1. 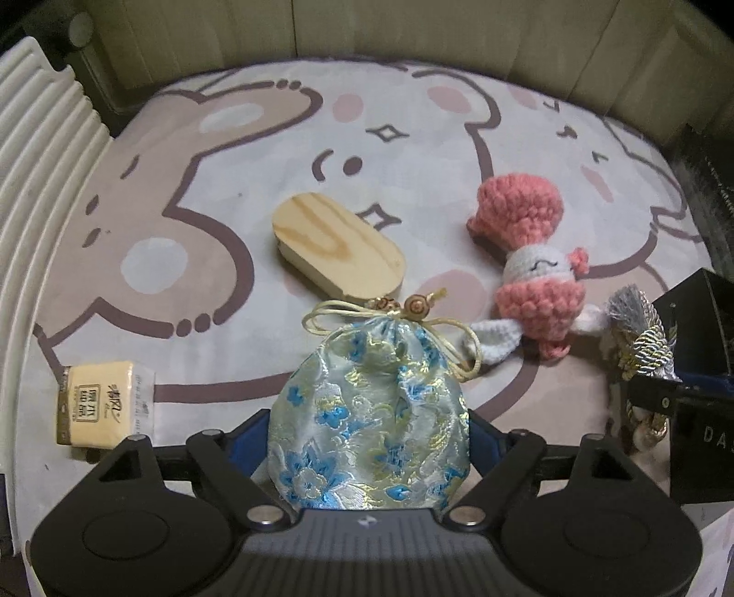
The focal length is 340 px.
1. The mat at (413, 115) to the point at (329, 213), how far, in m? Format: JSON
{"answer_m": 0.159}
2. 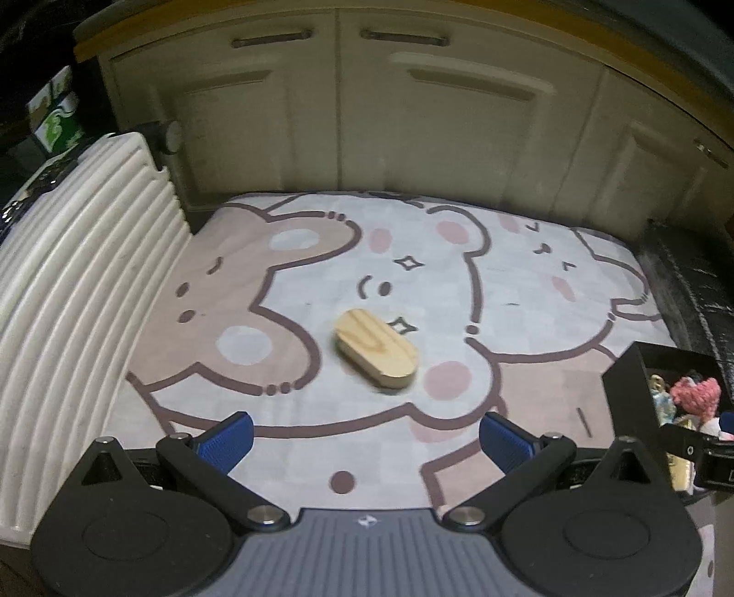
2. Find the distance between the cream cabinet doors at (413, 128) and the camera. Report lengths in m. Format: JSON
{"answer_m": 0.406}
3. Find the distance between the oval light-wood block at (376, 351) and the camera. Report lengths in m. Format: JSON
{"answer_m": 0.317}
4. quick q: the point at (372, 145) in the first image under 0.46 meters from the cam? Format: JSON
{"answer": true}
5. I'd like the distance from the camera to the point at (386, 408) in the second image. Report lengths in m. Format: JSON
{"answer_m": 0.308}
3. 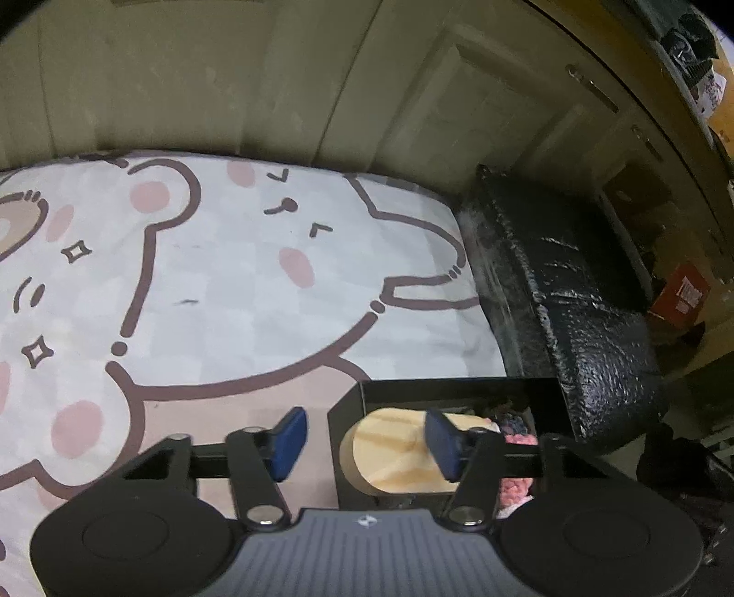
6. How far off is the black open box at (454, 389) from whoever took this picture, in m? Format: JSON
{"answer_m": 0.246}
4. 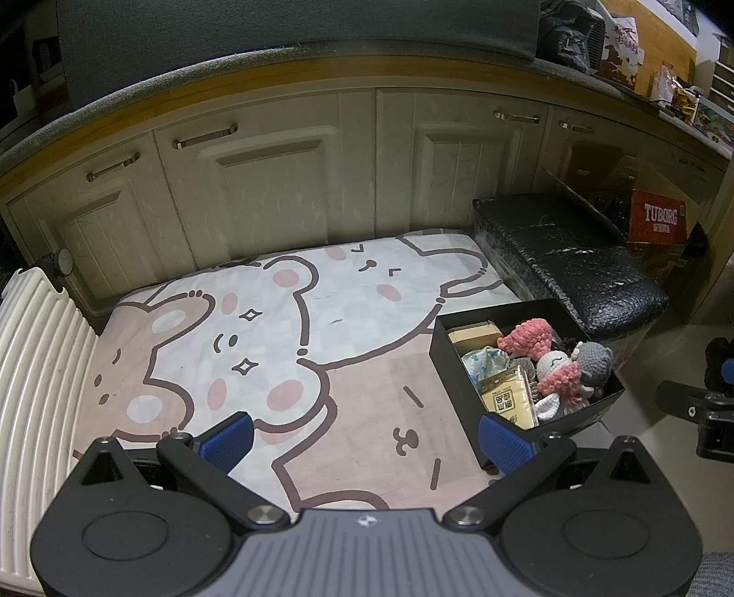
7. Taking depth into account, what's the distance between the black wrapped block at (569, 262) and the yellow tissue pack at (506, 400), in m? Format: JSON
{"answer_m": 0.293}
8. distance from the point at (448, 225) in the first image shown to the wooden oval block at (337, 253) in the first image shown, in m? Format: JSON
{"answer_m": 0.089}
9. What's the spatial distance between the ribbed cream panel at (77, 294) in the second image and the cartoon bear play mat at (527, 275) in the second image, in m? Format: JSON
{"answer_m": 0.529}
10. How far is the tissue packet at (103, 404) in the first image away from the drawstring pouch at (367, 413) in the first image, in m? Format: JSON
{"answer_m": 0.155}
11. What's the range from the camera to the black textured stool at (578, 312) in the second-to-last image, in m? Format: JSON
{"answer_m": 0.313}
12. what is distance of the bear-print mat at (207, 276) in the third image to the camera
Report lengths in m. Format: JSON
{"answer_m": 0.264}
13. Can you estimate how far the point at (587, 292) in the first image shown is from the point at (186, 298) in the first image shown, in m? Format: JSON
{"answer_m": 0.287}
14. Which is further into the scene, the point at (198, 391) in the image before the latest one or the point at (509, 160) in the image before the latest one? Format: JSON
{"answer": "point at (509, 160) in the image before the latest one"}
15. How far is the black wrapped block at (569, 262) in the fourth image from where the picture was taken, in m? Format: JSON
{"answer_m": 0.473}
